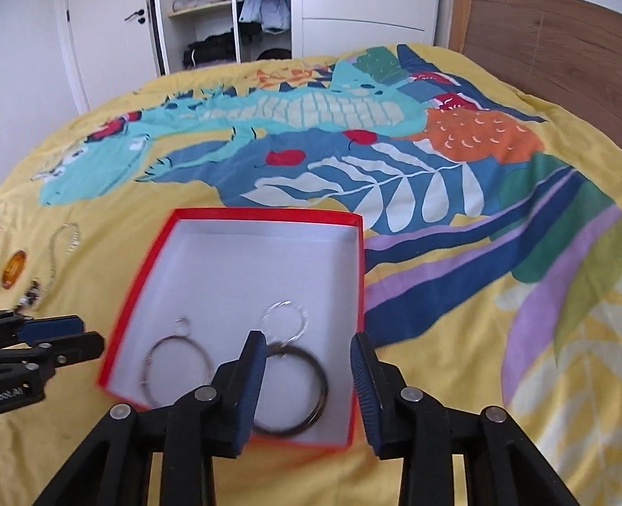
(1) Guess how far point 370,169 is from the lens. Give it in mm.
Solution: Point 370,169 sits about 396 mm away.
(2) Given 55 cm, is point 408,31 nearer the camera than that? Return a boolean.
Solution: False
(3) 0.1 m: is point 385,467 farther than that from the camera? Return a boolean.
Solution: True
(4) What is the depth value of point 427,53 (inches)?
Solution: About 26.9 in from the camera.
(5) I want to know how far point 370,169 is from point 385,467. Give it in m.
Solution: roughly 0.363 m
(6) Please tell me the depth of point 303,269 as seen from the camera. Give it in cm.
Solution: It's about 28.0 cm away.
